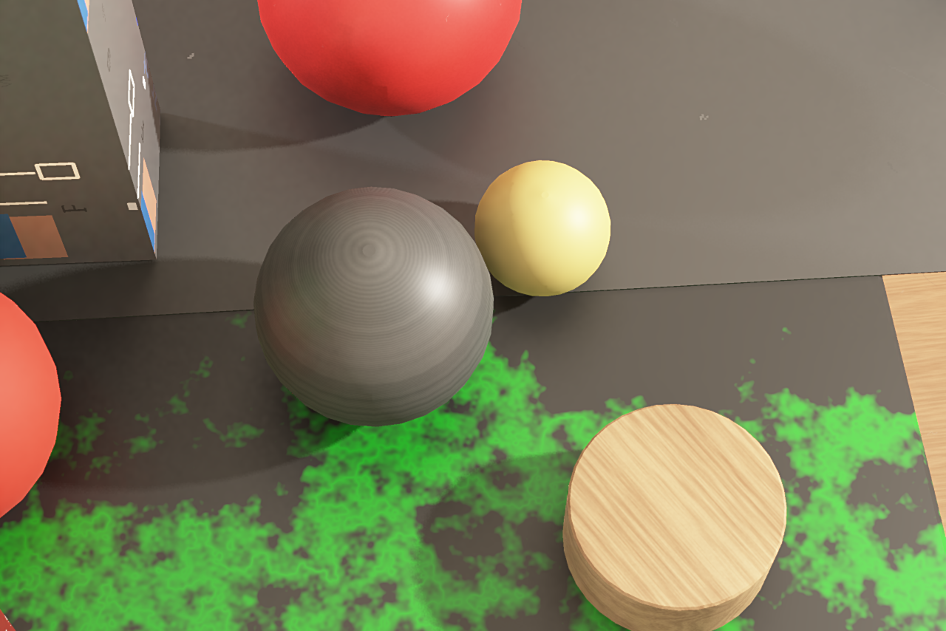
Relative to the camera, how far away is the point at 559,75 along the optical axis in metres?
0.605

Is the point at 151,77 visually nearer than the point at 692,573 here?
No

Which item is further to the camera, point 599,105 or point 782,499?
point 599,105

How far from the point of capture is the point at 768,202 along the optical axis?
1.919 feet

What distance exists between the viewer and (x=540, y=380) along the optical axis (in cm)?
55.9

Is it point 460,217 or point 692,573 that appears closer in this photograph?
point 692,573

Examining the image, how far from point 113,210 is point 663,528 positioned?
18.1 centimetres

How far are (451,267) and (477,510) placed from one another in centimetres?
7.6

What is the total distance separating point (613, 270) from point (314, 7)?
119 mm

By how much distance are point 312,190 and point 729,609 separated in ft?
0.597

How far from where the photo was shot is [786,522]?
21.27 inches

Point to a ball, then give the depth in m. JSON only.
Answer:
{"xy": [373, 307], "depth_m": 0.498}

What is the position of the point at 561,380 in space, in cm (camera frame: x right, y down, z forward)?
(2.6, 1.9, 55.9)

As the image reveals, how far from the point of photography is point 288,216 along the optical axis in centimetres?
58.2

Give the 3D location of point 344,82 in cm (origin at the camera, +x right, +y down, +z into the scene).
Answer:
(-3.7, -6.8, 55.5)

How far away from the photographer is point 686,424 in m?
0.524

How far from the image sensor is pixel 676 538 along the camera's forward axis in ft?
1.671

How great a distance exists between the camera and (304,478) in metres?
0.545
